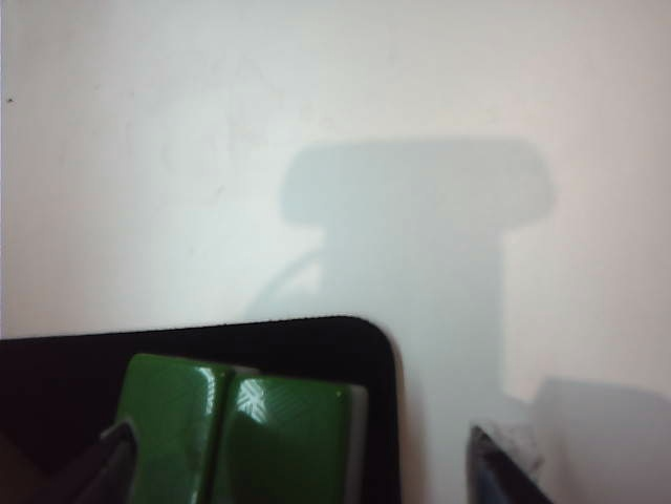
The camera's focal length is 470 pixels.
From this vantage point, how far off is the point at (429, 43)? [metres] A rough figure will do.

About 0.16 m.

From the point at (386, 83), how far is the point at (135, 162)? [metres] A rough figure will do.

About 0.10 m.

Tell me: the point at (386, 83) or the point at (511, 440), which is nearer the camera?

The point at (511, 440).

Between the point at (135, 162) and the point at (477, 267), which is nearer the lens?

The point at (477, 267).

